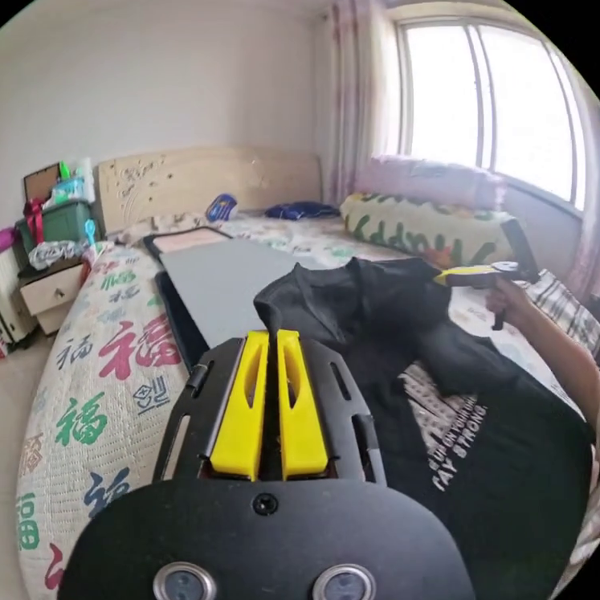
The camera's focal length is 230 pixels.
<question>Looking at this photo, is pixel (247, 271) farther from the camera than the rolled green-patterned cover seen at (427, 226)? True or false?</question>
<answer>false</answer>
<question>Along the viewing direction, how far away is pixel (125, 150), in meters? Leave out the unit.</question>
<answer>2.22</answer>
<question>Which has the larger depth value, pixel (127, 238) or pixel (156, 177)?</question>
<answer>pixel (156, 177)</answer>
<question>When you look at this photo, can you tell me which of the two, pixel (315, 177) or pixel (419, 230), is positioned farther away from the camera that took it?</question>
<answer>pixel (315, 177)</answer>
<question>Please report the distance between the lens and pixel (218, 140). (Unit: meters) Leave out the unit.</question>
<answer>2.96</answer>
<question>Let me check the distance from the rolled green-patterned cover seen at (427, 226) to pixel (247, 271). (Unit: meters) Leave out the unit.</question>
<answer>1.59</answer>
